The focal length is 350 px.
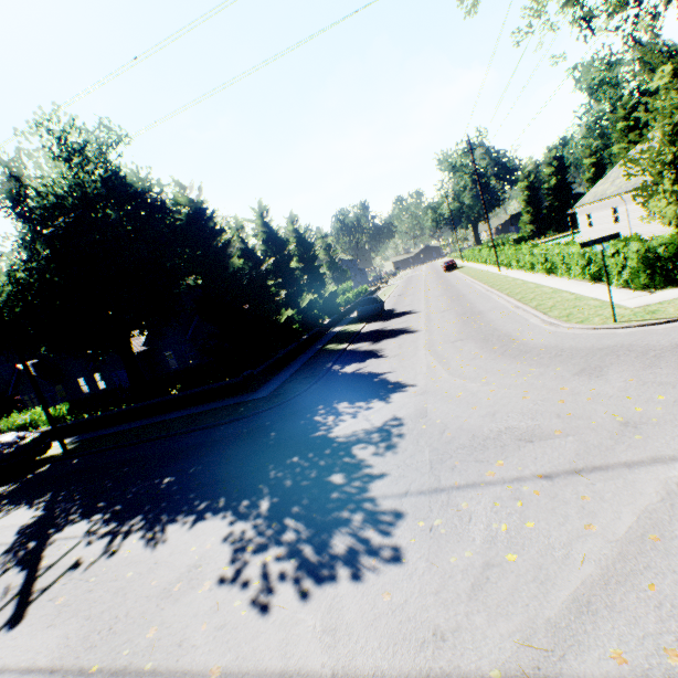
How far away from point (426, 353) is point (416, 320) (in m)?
7.98

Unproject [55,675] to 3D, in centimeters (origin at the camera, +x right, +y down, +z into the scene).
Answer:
(-359, 427, 445)

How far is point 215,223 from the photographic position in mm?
17739

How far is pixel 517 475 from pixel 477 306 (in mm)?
15624

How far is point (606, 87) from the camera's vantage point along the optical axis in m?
57.3

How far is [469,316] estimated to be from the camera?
58.2 ft

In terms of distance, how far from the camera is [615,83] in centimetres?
6106

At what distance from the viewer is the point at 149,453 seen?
12.3 m

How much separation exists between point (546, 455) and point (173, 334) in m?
28.3

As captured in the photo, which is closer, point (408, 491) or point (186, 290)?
point (408, 491)

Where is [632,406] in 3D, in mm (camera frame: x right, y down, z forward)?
(5118, 1188, 6176)

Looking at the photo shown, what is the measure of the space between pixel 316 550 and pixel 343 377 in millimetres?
8975

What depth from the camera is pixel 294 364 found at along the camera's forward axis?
19249mm

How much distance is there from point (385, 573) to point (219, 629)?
2.18 metres

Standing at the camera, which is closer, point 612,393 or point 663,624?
point 663,624

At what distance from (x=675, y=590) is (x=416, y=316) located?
1998 cm

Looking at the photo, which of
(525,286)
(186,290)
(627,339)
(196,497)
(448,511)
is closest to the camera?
(448,511)

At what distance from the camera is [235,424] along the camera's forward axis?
12.4 m

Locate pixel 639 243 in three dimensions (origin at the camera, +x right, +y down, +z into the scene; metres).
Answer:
(10.47, -3.32, 12.34)

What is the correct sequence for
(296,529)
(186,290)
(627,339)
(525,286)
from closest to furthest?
(296,529) < (627,339) < (525,286) < (186,290)

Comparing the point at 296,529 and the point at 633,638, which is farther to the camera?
the point at 296,529

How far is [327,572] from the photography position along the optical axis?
4702 mm

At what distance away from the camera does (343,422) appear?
31.2 ft
